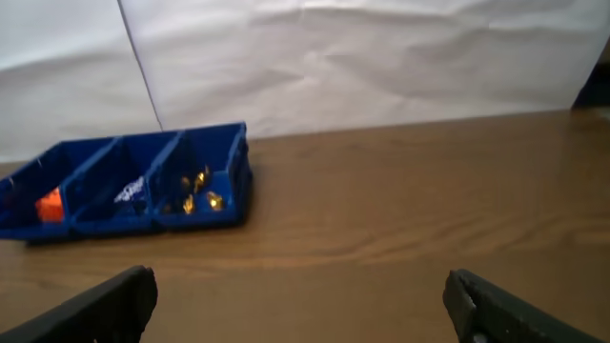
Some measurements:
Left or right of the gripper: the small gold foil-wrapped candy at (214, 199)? In this image, the small gold foil-wrapped candy at (214, 199) sits on the gripper's left.
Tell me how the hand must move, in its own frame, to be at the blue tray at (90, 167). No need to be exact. The TCP reaches the blue tray at (90, 167) after a tool-frame translation of 28 cm to the left, 11 cm down and 28 cm forward.
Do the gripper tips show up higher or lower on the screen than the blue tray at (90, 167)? The gripper tips are lower in the photo.
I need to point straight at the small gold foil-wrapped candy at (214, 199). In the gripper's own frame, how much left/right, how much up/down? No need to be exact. Aligning the claw with the small gold foil-wrapped candy at (214, 199) in the end effector's frame takes 13 cm to the left and 16 cm down.
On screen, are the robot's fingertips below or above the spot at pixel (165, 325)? In the camera image, the robot's fingertips are above the spot at pixel (165, 325).
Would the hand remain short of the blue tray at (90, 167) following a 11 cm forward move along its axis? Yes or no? yes
